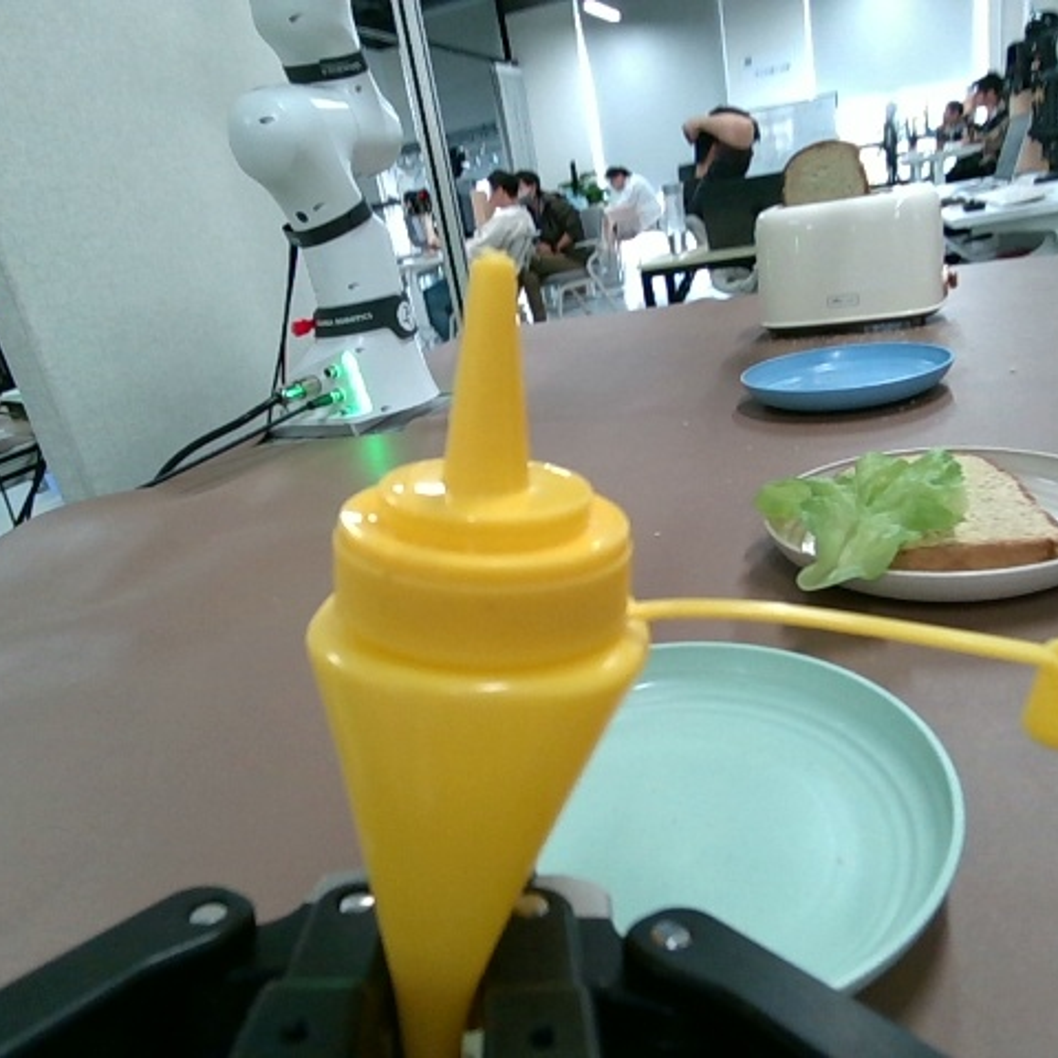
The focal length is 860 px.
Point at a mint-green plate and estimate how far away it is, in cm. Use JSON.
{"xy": [761, 792], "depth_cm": 32.2}
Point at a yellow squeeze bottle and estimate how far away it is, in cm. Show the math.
Location: (477, 640)
Opposite edges: (332, 598), (602, 727)
Apparent size = √((602 - 332)² + (727 - 598)²) = 299 px
Real size ≈ 3.6 cm
Depth = focal length × real size / apparent size = 860 × 3.6 / 299 = 10.4 cm
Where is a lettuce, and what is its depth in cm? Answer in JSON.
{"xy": [862, 512], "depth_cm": 46.8}
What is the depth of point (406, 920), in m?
0.105
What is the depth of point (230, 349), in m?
1.307
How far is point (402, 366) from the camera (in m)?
1.092
